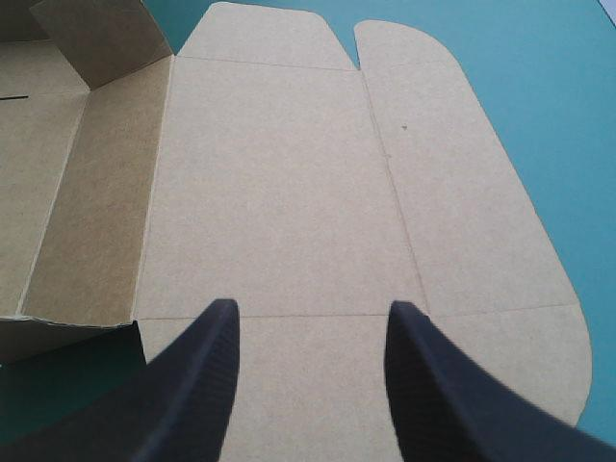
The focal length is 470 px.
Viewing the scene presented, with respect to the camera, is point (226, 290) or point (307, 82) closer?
point (226, 290)

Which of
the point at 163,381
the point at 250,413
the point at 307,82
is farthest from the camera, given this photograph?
the point at 307,82

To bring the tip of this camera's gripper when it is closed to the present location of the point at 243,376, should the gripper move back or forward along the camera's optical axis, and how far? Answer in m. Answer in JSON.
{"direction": "forward", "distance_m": 0.166}

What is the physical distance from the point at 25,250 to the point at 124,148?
109 millimetres

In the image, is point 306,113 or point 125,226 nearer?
point 125,226

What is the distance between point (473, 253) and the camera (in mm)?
340

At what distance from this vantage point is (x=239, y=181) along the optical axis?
15.51 inches

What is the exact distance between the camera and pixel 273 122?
0.44m

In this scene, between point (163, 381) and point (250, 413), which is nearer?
point (163, 381)

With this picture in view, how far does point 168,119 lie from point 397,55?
0.24m

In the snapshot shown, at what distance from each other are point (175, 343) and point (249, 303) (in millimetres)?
229

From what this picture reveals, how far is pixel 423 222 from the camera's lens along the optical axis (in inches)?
14.18

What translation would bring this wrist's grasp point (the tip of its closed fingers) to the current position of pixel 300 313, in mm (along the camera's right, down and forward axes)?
(-5, 37, 192)

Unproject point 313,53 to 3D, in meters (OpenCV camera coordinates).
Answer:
(0.007, -0.167, 0.511)

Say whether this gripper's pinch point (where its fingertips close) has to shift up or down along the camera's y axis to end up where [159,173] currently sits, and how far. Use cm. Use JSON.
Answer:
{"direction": "up", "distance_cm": 6.2}

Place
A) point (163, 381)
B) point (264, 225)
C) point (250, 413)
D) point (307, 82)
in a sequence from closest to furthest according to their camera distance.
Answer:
point (163, 381) < point (250, 413) < point (264, 225) < point (307, 82)

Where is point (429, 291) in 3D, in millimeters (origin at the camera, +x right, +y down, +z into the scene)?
(83, 56, 322)

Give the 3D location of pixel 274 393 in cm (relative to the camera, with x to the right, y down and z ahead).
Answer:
(-1.9, 10.9, 28.1)

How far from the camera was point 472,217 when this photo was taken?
1.188ft

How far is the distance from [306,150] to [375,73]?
131 mm

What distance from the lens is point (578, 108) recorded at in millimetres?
438

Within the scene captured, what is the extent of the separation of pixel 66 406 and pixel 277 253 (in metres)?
0.16

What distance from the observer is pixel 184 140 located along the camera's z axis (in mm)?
429

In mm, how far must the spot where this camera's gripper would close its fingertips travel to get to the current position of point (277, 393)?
177

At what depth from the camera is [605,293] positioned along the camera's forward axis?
31.8 cm

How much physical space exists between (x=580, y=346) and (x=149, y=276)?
283 mm

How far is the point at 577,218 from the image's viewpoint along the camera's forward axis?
35.8 cm
